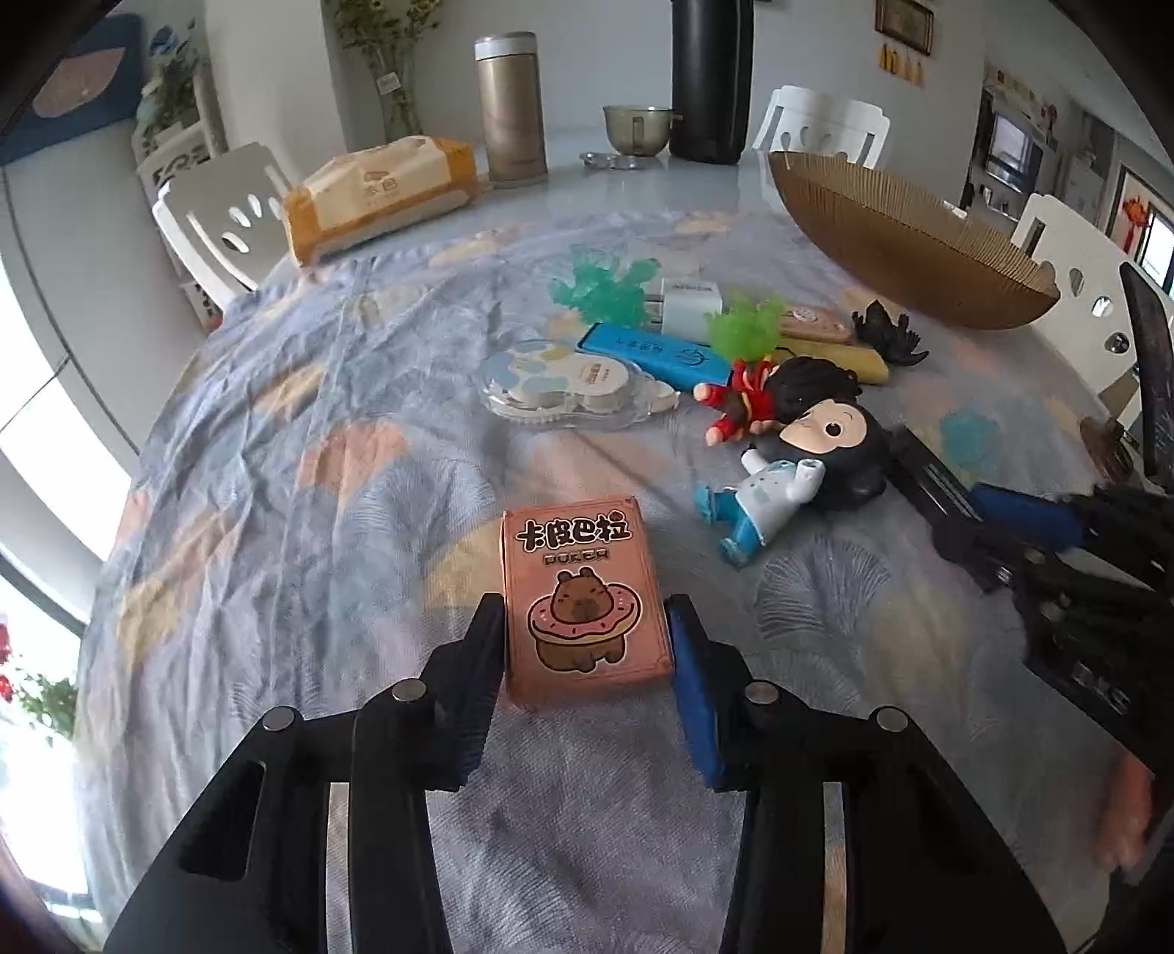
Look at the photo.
how far is it the orange box at 585,610 to the metal canister at 511,130
A: 17.7 cm B: 10.4 cm C: 29.9 cm D: 50.7 cm
D
would the orange box at 585,610 be more than 6 cm across
A: Yes B: No
B
Of the orange box at 585,610 and the tissue box at 368,194, which lies nearer to the camera?
A: the orange box B: the tissue box
A
